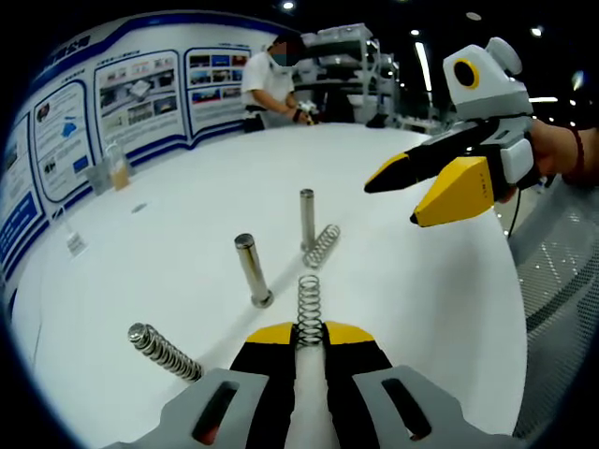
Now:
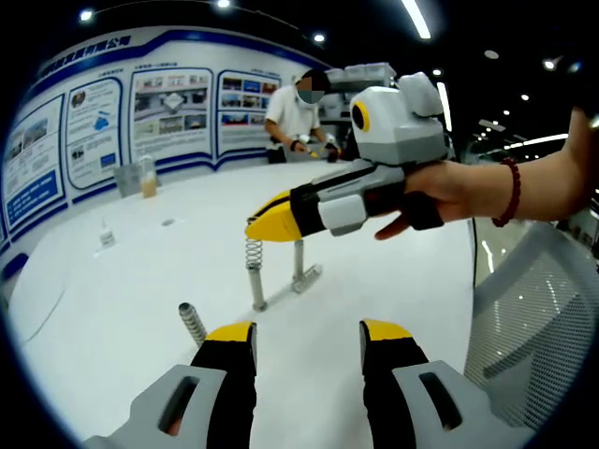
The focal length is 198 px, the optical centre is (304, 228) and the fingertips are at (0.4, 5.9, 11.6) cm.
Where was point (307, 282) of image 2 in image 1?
[323, 250]
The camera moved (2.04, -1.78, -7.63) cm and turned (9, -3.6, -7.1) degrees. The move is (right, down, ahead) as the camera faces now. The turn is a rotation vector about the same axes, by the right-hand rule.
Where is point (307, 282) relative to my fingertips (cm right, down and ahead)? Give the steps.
Same point in image 1: (323, 250)
Lens distortion: small
Corrected for the turn = (323, 250) rotated by (-9, 3.6, 7.1) degrees = (331, 286)
Parallax in x = 331 - 307 = 24 px
Pixels from centre = 331 - 304 = 27 px
Depth = (focal length * move right - pixels from centre * move ahead) / parallax = (198 * 2.04 - 27 * (-7.63)) / 24 = (403.92 - (-206.01)) / 24 = 609.93 / 24 = 25.4 cm
Right of the camera = (x - centre x) * depth / focal length = (307 - 304) * 25.4 / 198 = 0.4 cm
Down from the camera = (y - centre y) * depth / focal length = (282 - 228) * 25.4 / 198 = 6.9 cm
Offset = (right, down, depth) - fingertips = (0.4, 6.9, 25.4) - (0.4, 5.9, 11.6) = (0.0, 1.0, 13.8) cm
If I closed now, would that point be between the fingertips? no
